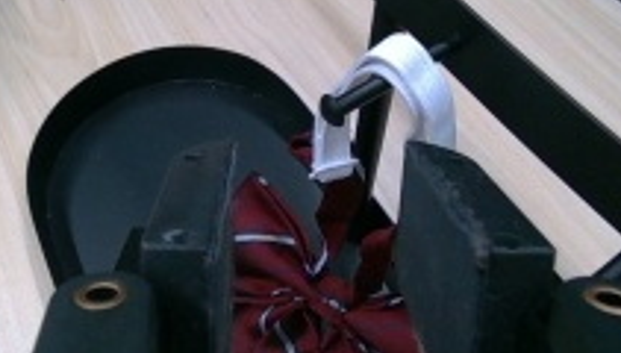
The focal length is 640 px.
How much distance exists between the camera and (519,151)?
1.243 feet

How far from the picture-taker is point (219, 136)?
37.0 cm

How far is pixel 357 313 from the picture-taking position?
268 millimetres

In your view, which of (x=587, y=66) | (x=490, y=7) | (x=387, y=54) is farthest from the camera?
(x=490, y=7)

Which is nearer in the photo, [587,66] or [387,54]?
[387,54]

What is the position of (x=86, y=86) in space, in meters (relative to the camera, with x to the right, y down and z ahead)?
(-0.129, -0.052, 0.357)

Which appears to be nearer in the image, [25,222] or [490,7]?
[25,222]

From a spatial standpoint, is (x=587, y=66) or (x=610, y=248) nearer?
(x=610, y=248)

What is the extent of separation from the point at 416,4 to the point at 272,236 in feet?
0.460

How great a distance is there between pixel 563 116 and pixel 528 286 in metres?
0.089

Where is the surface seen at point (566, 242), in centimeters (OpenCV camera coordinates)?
(13.3, 3.4, 34.8)

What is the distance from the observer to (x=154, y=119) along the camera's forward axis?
0.375m

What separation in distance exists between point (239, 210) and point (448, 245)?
0.701ft

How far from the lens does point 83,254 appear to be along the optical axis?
12.84 inches

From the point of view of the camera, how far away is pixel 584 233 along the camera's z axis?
35.1cm

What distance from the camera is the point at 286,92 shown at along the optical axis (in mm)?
360

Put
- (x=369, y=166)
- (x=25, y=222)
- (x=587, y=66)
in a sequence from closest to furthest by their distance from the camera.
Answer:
1. (x=369, y=166)
2. (x=25, y=222)
3. (x=587, y=66)

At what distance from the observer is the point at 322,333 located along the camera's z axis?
28.2 centimetres

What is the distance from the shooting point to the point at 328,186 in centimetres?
23.2

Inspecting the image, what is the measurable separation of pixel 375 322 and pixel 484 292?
0.197 m

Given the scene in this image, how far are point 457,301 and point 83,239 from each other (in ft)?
0.941

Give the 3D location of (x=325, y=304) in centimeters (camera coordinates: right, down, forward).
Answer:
(0.5, 5.3, 26.9)

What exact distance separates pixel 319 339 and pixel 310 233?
67mm
